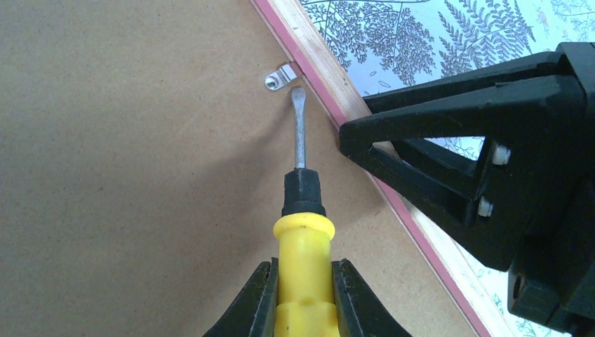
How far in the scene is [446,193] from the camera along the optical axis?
0.12 m

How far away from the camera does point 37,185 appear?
0.09 metres

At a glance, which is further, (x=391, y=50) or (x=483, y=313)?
(x=391, y=50)

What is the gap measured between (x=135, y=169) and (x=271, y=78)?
0.218 feet

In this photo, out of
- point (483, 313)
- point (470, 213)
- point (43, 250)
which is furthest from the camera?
point (483, 313)

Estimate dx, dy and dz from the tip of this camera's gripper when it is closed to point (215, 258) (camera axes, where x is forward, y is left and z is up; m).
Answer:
(0.017, 0.033, 0.001)

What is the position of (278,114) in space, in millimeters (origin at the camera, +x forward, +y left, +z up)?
(134, 9, 23)

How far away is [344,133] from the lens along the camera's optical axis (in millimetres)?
136

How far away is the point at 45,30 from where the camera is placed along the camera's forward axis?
102mm

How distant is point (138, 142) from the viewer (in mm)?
109

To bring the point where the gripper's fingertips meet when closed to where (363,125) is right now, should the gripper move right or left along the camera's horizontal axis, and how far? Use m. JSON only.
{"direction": "right", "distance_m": 0.025}

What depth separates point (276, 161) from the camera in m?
0.13

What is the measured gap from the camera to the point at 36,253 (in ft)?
0.29

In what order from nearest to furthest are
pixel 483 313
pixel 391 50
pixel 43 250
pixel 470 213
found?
pixel 43 250 → pixel 470 213 → pixel 483 313 → pixel 391 50

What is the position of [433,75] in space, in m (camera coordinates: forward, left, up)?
(0.204, -0.091, 0.062)

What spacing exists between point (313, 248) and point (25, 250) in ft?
0.28

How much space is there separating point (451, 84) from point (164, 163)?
11.8 cm

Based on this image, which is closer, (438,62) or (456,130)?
(456,130)

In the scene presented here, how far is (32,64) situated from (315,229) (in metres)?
0.11

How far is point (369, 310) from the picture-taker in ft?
0.20

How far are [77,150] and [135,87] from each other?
3.0cm

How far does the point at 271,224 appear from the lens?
0.12 m

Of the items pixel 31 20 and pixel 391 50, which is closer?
pixel 31 20

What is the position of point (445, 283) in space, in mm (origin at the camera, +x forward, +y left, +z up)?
(159, -77, -61)

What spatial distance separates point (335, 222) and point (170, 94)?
3.45 inches

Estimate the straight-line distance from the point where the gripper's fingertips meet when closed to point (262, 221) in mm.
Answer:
35

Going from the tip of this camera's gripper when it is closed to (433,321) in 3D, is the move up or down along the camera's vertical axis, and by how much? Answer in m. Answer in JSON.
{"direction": "down", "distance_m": 0.045}
